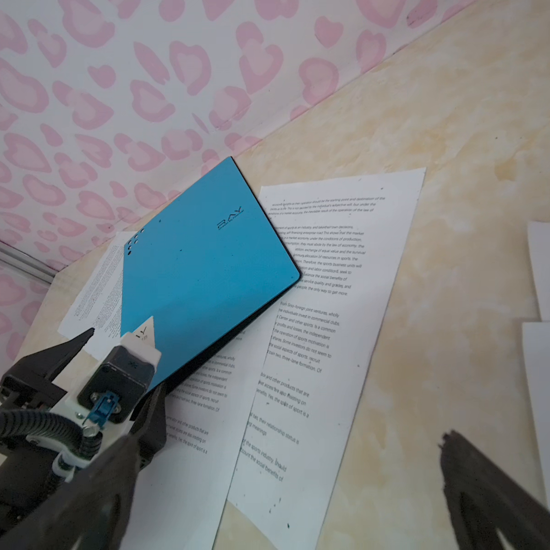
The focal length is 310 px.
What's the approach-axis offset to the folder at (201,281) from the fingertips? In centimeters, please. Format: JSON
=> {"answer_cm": 26.1}
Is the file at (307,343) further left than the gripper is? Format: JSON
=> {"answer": false}
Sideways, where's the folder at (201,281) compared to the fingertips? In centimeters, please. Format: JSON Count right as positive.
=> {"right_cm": -9.6}
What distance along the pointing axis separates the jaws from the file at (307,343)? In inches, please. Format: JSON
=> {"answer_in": 5.7}
